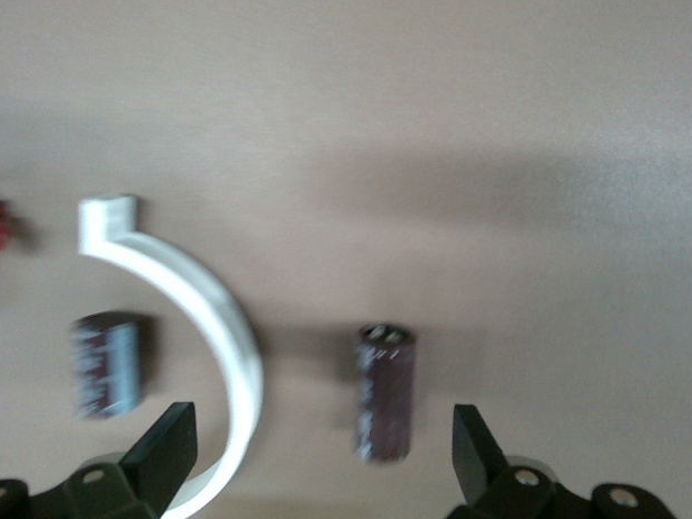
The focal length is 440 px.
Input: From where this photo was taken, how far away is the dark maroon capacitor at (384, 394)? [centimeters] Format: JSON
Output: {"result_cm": 20}
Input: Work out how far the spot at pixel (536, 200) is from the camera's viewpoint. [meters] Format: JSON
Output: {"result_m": 0.20}
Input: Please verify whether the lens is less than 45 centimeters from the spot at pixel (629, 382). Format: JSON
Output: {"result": true}
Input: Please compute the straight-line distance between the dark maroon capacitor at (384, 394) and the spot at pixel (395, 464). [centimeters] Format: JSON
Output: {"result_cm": 6}
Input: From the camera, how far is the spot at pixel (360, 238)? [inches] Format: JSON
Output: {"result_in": 8}
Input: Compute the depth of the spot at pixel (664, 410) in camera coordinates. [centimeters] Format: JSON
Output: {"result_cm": 22}
